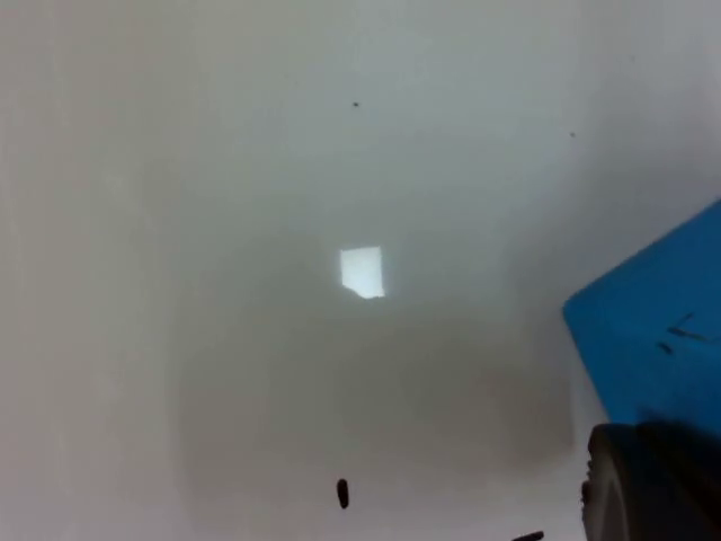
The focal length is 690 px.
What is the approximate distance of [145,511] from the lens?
118 mm

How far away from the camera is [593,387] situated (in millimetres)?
143

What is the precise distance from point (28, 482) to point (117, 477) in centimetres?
1.3

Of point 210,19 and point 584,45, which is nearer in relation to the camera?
point 210,19

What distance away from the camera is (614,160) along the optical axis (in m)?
0.141

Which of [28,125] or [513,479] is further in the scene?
[513,479]

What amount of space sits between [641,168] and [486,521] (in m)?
0.078

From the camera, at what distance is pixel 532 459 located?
5.55 inches

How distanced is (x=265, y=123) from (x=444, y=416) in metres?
0.064

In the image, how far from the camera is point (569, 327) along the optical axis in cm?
13.7

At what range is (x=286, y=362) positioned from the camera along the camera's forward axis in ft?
0.403

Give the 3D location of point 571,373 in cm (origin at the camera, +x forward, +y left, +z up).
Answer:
(14.2, -4.2, -1.9)

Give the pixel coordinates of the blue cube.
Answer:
(659,338)

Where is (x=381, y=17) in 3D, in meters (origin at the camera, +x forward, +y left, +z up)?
(0.122, -0.003, 0.047)

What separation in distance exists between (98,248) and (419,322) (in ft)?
0.189

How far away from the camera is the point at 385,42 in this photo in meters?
0.123

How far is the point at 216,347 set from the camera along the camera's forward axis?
0.119 meters
